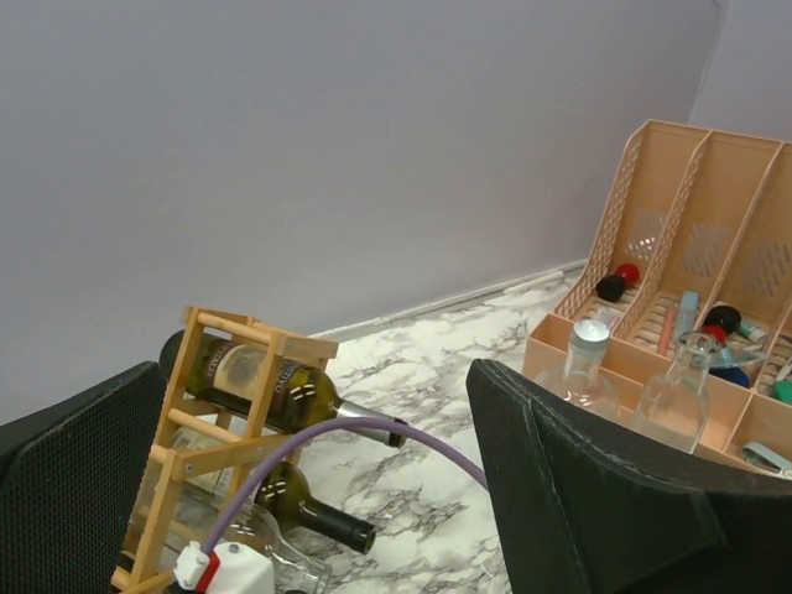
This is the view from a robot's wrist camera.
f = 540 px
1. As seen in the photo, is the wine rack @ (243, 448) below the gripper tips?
yes
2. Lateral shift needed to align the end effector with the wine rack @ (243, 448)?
83 millimetres left
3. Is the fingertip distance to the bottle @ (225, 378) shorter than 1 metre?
yes
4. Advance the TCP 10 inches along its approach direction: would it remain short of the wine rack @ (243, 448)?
no
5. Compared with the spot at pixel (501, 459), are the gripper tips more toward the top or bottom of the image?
top
